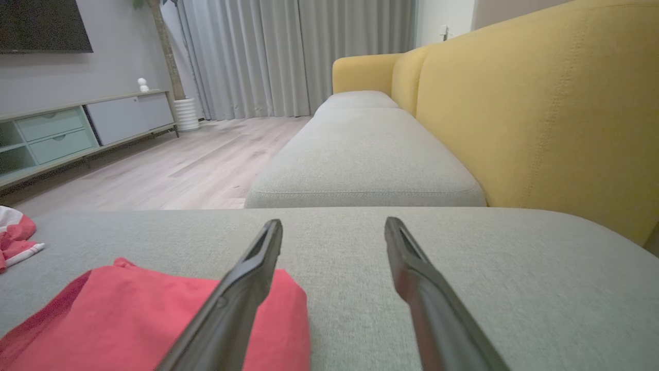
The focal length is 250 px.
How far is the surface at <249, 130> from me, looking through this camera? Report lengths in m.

2.9

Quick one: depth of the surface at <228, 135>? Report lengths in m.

2.7

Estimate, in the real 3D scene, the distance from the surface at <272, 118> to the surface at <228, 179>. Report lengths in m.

2.2

